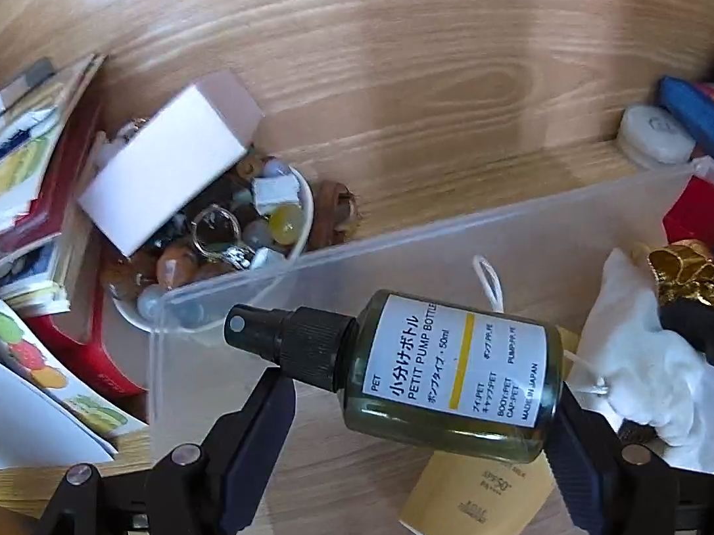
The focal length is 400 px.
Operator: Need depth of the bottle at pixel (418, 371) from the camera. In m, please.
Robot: 0.09 metres
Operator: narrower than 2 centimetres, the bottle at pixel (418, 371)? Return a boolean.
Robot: false
